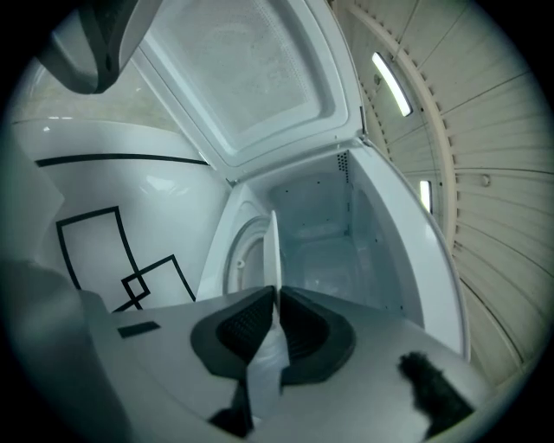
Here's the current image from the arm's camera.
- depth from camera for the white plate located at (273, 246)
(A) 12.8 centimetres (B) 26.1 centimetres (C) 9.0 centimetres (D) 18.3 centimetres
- A
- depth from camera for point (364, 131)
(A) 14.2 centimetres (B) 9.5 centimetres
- A
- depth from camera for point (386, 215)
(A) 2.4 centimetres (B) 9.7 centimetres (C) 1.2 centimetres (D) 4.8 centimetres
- B
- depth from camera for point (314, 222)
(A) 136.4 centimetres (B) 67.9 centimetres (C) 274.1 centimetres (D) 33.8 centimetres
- D
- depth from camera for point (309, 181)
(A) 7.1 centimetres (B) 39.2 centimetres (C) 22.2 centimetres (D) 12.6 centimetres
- C
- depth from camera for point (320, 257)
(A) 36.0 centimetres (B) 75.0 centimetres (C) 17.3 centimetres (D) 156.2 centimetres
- A
